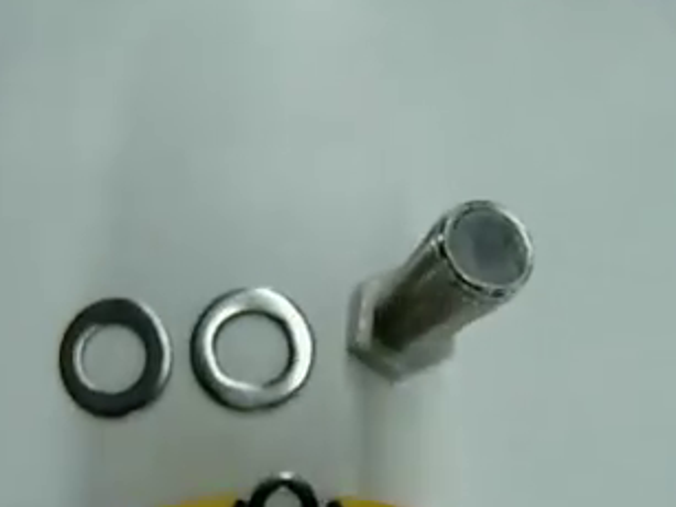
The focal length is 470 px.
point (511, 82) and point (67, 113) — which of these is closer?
point (67, 113)

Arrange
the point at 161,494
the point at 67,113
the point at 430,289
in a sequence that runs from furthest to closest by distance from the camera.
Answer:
the point at 67,113 > the point at 161,494 > the point at 430,289

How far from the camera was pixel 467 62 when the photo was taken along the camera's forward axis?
181 mm

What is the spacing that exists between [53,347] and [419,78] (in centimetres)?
16.2

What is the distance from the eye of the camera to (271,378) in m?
0.126

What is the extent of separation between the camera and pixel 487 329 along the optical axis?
14.0cm

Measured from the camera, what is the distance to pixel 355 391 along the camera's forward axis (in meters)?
0.128

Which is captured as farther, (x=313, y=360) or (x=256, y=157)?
(x=256, y=157)

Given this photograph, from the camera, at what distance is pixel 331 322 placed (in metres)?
0.135

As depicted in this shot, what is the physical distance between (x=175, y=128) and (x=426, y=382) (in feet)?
0.386

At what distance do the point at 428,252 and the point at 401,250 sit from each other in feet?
0.210

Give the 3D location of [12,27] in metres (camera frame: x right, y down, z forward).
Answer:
(-0.153, -0.118, 0.169)

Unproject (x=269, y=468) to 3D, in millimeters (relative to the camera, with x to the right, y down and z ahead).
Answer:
(-18, 59, 118)

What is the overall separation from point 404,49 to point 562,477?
0.168 m

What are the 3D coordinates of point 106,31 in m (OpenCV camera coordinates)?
(-0.096, -0.100, 0.169)

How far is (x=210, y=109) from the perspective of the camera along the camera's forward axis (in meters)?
0.157

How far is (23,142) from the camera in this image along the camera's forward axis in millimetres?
146

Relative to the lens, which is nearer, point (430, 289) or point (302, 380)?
point (430, 289)

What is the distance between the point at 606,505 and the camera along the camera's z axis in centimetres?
12.4

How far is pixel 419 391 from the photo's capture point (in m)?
0.131

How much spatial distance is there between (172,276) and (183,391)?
0.035m

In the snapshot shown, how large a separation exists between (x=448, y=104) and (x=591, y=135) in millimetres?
68

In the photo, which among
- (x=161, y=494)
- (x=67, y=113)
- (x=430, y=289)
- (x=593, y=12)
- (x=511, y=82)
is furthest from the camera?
(x=593, y=12)
